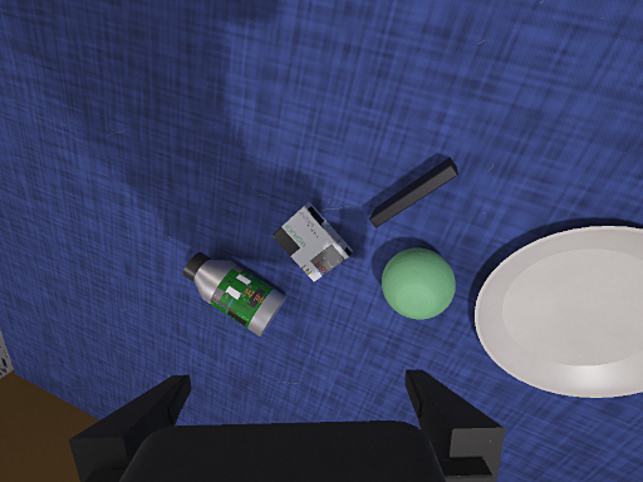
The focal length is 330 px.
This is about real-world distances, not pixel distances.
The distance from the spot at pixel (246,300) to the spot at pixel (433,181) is 20.1cm.
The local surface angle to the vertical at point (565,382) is 59 degrees.
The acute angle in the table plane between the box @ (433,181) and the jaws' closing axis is 40 degrees.
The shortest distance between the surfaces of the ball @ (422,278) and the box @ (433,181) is 2.9cm.
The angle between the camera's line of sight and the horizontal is 60 degrees.
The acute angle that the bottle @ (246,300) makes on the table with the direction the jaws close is 28 degrees.
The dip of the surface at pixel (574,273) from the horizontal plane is 0 degrees.
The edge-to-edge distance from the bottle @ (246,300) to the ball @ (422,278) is 10.6cm.
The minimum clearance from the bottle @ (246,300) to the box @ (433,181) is 12.8cm.
